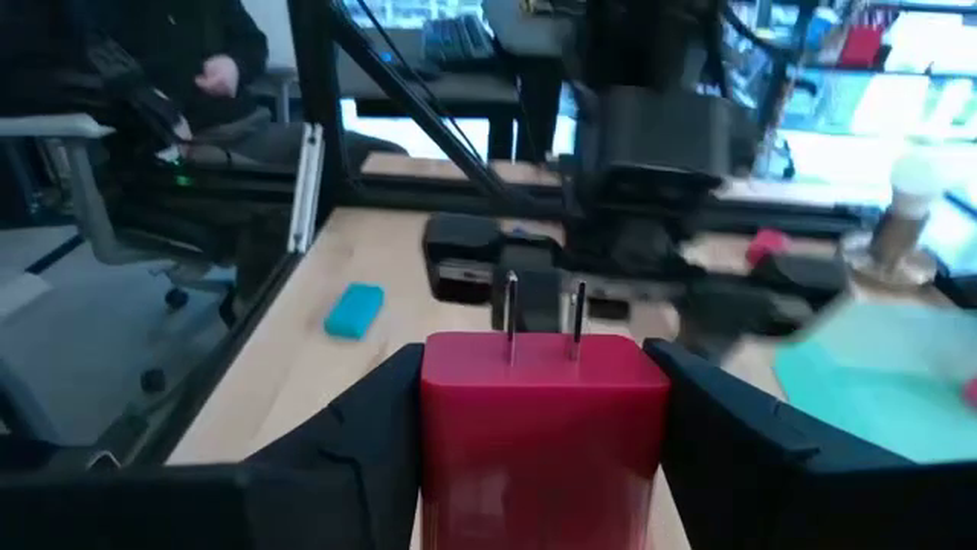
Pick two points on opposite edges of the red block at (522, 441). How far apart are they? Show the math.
Actual size ~ 4.1 cm
Edges: (423, 441), (660, 441)
Apparent size = 660 - 423 = 237 px
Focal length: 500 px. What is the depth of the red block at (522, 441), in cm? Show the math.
Depth = focal length * actual size / apparent size = 500 * 4.1 / 237 = 8.6 cm
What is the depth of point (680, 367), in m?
0.09
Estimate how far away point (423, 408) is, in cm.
8.5
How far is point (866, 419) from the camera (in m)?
0.41
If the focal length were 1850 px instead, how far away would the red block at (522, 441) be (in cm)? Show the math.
Depth = focal length * actual size / apparent size = 1850 * 4.1 / 237 = 32.0 cm
